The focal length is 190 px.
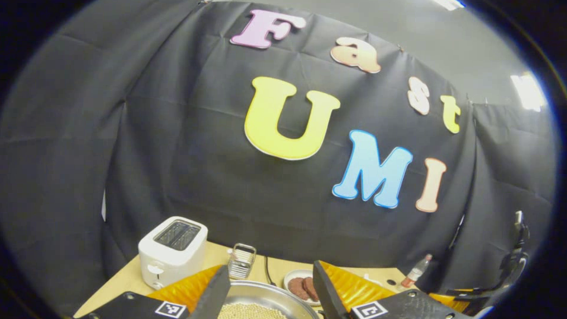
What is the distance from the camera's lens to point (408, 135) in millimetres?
697

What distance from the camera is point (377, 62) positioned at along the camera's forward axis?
25.92 inches

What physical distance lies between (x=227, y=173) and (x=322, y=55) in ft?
2.062

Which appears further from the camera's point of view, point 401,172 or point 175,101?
point 401,172

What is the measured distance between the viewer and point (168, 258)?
31.4cm

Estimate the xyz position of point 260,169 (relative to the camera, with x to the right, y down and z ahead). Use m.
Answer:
(-0.079, 0.039, 0.642)

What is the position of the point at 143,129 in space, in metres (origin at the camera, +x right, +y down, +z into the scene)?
(-0.538, -0.146, 0.581)

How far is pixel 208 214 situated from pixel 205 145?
28.9 cm

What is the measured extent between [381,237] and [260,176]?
25.27 inches

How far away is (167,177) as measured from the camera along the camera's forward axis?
0.609 m

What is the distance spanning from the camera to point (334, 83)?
0.646 m

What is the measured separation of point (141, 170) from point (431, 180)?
1.311 metres

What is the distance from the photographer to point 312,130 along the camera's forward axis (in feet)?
2.130

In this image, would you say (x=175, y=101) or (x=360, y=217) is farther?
(x=360, y=217)

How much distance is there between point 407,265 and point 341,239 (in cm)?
61.5

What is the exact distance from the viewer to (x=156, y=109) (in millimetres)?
580

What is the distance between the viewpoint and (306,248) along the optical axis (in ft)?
2.267

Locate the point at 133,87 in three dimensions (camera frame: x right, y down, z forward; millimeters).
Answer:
(-619, -366, 553)

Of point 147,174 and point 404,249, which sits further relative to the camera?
point 404,249

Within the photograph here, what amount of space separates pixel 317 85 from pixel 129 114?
75.7 centimetres

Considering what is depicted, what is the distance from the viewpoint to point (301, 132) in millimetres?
650
